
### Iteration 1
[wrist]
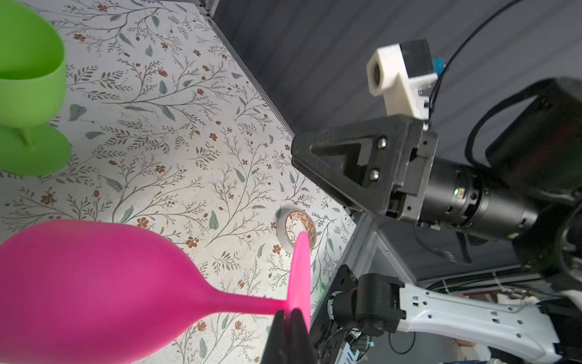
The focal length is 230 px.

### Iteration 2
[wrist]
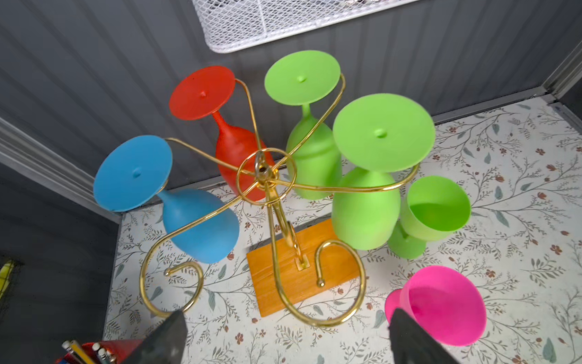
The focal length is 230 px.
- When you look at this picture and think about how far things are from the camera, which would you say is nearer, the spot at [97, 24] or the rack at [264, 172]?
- The rack at [264, 172]
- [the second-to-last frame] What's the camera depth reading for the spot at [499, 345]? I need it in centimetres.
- Around 33.0 cm
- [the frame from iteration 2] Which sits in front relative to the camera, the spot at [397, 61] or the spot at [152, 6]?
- The spot at [152, 6]
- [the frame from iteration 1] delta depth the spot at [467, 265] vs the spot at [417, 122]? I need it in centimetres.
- Around 47.6 cm
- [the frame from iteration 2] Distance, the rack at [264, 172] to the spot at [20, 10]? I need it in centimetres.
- Around 39.1 cm
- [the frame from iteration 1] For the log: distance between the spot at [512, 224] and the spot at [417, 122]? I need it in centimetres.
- Around 12.5 cm
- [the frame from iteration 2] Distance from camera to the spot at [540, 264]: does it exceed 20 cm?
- Yes
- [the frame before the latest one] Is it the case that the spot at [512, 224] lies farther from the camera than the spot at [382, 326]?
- No
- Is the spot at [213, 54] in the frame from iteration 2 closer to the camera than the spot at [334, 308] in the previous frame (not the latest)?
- Yes
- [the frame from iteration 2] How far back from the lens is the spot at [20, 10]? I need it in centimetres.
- Around 30.1 cm
